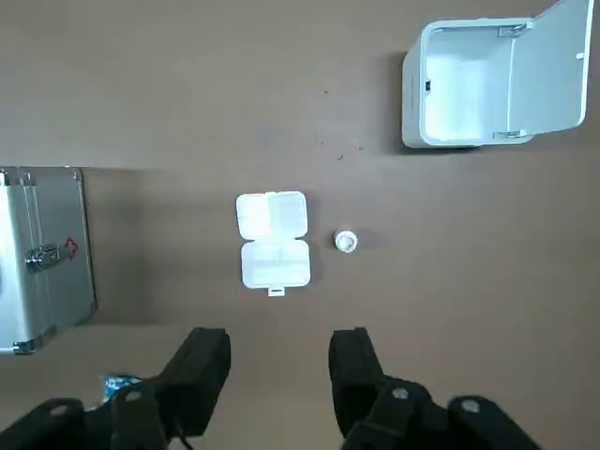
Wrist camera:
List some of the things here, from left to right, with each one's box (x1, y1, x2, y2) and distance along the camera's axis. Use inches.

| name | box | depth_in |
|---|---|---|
| silver metal case | [0, 167, 97, 354] | 19.7 |
| blue plastic packet | [102, 374, 142, 403] | 24.4 |
| small white plastic case | [236, 191, 310, 296] | 23.3 |
| white bottle cap | [334, 230, 357, 253] | 22.5 |
| white storage box | [402, 0, 593, 148] | 21.5 |

